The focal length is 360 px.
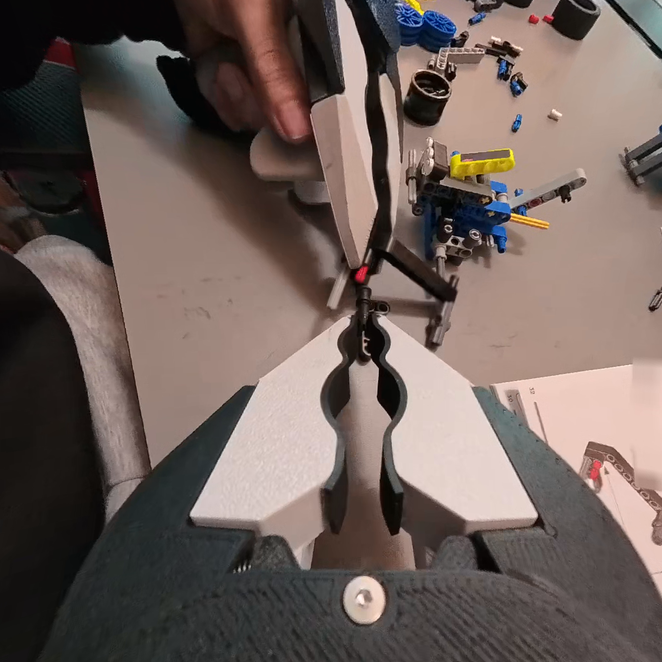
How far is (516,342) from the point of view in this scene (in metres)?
0.196

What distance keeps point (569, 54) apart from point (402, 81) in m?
0.220

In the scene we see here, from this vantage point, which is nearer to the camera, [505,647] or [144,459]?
[505,647]

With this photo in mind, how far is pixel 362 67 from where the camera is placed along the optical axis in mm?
160

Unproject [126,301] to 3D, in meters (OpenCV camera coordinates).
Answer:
(-0.091, -0.012, 0.173)

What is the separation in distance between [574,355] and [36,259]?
1.182 feet

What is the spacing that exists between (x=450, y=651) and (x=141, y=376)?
0.151m

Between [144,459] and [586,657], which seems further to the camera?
[144,459]

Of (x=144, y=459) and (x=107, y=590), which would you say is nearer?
(x=107, y=590)

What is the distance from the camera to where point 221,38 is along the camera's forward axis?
0.185m

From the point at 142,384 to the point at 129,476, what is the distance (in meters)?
0.051

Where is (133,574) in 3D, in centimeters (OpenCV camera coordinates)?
(-3.0, 3.8, 5.7)

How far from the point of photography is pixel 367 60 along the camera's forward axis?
0.182 metres

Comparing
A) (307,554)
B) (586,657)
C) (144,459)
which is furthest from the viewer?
(144,459)

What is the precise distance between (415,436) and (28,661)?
144 mm

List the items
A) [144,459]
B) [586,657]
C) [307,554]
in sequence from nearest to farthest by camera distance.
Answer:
[586,657]
[307,554]
[144,459]

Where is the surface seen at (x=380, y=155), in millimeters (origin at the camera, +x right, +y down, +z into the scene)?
(25, -84, 176)

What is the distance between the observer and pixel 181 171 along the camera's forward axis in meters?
0.212

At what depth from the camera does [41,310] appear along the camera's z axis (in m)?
0.192

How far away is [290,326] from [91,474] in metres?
0.104

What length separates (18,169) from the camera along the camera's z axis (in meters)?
0.253

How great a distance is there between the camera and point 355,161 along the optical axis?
0.489 feet

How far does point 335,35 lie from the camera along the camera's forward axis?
13.9cm
